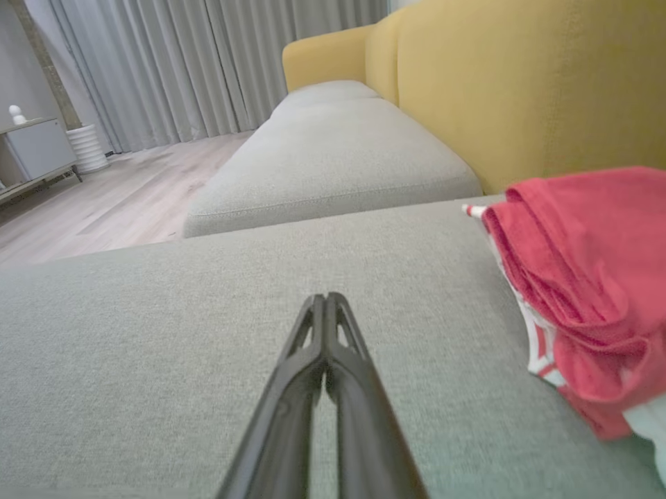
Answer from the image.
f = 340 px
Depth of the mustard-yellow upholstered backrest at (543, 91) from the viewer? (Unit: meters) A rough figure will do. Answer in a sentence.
Along the camera's viewing axis, the mustard-yellow upholstered backrest at (543, 91) is 0.49 m out.

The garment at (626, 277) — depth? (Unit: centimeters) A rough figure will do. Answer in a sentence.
The z-distance from the camera to the garment at (626, 277) is 16 cm.

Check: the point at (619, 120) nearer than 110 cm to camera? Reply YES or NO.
YES

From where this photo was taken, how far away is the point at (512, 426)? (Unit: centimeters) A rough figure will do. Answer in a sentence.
The range from the camera to the point at (512, 426) is 15 cm.

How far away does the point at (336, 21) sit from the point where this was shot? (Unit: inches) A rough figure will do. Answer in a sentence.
The camera is separated from the point at (336, 21) by 123 in.

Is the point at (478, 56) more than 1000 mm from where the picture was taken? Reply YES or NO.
NO

